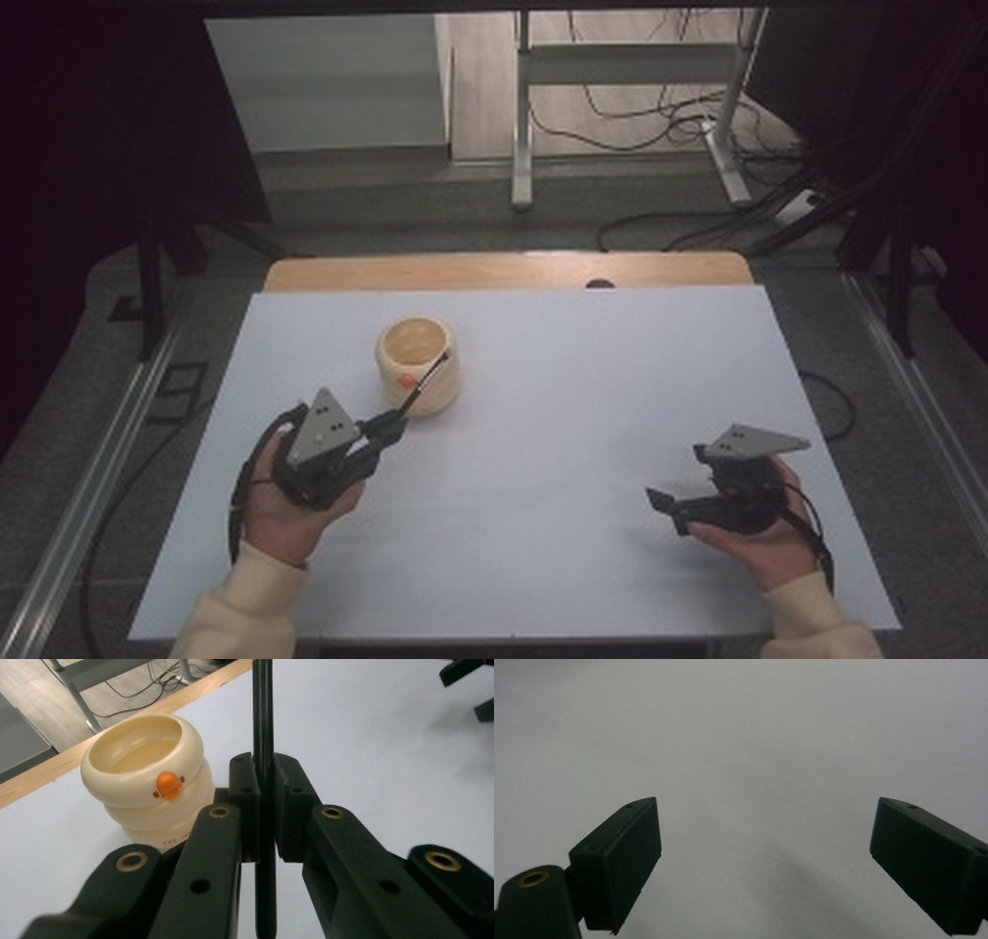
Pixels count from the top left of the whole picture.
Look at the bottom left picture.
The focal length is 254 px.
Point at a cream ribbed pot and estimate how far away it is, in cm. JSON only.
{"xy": [145, 784], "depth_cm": 18.4}
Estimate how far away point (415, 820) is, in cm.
24.5
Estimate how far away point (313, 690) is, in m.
0.42
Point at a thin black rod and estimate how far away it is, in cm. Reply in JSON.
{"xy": [262, 729], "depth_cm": 10.9}
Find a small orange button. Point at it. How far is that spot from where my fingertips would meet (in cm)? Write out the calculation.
Where the fingertips would meet: at (258, 788), depth ≈ 10.8 cm
Small orange button: at (170, 784), depth ≈ 18.7 cm
Ahead = object depth − fingertip depth = 18.7 − 10.8 = 7.9 cm
Right of the fingertips ≈ -6.1 cm
Down from the fingertips ≈ -0.6 cm
Straight-line distance = √(ahead² + right² + down²) = √(7.9² + (-6.1)² + (-0.6)²) = 10.0 cm
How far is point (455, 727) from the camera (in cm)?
32.4
